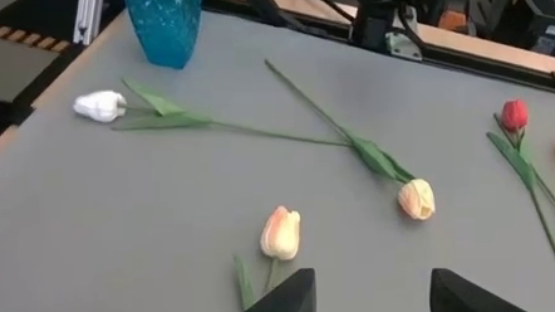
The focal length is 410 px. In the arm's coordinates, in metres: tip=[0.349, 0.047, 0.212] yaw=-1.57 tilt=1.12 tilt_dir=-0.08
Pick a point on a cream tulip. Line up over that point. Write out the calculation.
Cream tulip: pixel (283, 233)
Going straight down, the gripper lands: below the picture
Offset right in the picture ≈ -0.028 m
Offset up in the picture ≈ 0.165 m
Picture right, in the arm's axes = (cos(yaw), sin(yaw)) = (cos(-1.57), sin(-1.57)) = (0.001, -1.000)
Picture up, in the arm's axes = (-sin(yaw), cos(yaw)) = (1.000, 0.001)
Move = offset right × picture right + offset up × picture up = -0.028 × (0.001, -1.000) + 0.165 × (1.000, 0.001) = (0.165, 0.028) m
Goal = tip + move = (0.349, 0.047) + (0.165, 0.028) = (0.514, 0.075) m
Distance to move = √(0.165² + 0.028²) = 0.167 m
Lined up before the move (within 0.02 m)? 0.167 ≥ 0.02, so no
